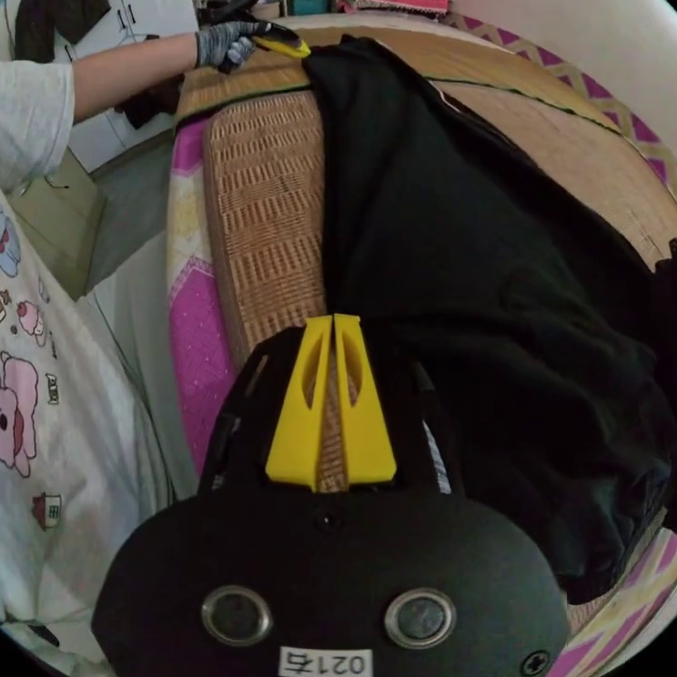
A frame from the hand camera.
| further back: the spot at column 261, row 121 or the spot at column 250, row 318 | the spot at column 261, row 121 |
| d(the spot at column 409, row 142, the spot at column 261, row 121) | 21 centimetres |
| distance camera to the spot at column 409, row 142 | 23 centimetres |
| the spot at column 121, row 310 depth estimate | 32 centimetres |
